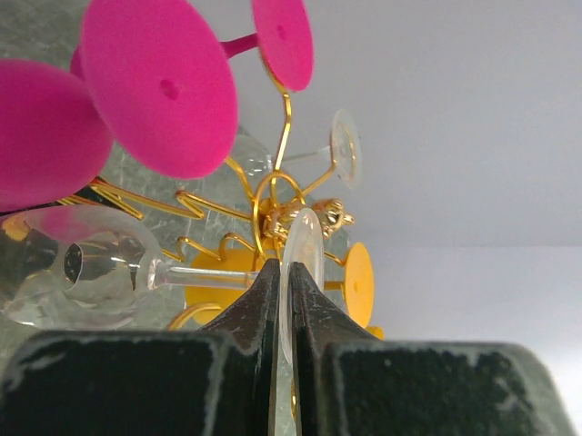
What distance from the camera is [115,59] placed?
11.9 centimetres

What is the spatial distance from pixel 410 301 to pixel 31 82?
99.6cm

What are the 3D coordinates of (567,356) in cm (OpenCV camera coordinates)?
(62.9, 30.9, 79.7)

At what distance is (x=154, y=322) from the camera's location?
0.484 metres

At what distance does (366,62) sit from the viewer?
483 millimetres

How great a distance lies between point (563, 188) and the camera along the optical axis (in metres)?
0.662

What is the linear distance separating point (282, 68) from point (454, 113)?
41.7 centimetres

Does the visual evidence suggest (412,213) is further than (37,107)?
Yes

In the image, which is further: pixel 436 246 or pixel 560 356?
pixel 436 246

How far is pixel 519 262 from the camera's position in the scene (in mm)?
908

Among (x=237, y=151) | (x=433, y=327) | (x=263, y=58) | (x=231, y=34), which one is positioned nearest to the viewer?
(x=263, y=58)

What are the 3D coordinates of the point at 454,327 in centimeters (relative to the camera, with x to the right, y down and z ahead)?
(42.8, 28.0, 92.2)

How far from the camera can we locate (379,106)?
558mm

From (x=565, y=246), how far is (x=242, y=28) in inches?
35.90

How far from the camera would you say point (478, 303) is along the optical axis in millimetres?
917

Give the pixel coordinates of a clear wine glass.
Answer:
(86, 272)

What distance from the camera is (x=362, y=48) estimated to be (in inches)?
18.17

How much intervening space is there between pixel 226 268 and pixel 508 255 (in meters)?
0.867
